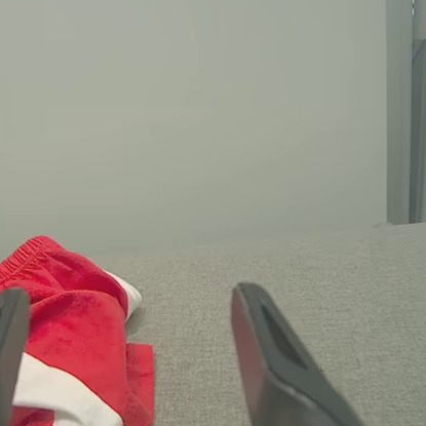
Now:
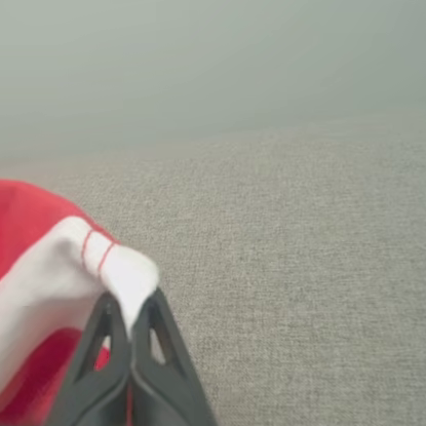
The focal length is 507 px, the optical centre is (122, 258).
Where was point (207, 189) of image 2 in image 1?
[181, 279]
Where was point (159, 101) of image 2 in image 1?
[138, 219]
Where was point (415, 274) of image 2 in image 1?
[305, 326]
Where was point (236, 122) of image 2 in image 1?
[199, 238]
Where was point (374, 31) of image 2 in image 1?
[300, 176]
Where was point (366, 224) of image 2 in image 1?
[281, 300]
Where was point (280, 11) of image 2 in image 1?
[231, 159]
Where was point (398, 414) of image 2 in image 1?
hidden
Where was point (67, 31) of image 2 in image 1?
[68, 163]
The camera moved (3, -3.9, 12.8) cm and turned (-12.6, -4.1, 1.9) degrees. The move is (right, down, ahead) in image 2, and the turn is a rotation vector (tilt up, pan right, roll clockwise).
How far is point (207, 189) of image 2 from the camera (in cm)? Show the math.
In image 1: (181, 279)
Lens distortion: small
With the camera's turn undone = (181, 279) rotated by (12.6, 4.1, -1.9) degrees = (218, 163)
Shift in y = 163 - 189 = -26 px
Pixels from centre = 163 - 258 = -95 px
Depth = (focal length × move down - pixels from centre × move ahead) / shift = (507 × (-3.9) - (-95) × 12.8) / (-26) = (-1977.3 - (-1216)) / (-26) = -761.3 / (-26) = 29.3 cm
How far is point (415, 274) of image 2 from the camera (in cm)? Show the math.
In image 1: (305, 326)
Lens distortion: small
With the camera's turn undone = (305, 326) rotated by (12.6, 4.1, -1.9) degrees = (347, 207)
Shift in x = 347 - 415 = -68 px
Pixels from centre = 347 - 122 = 225 px
Depth = (focal length × move right - pixels from centre × move ahead) / shift = (507 × 3 - 225 × 12.8) / (-68) = (1521 - 2880) / (-68) = -1359 / (-68) = 20.0 cm
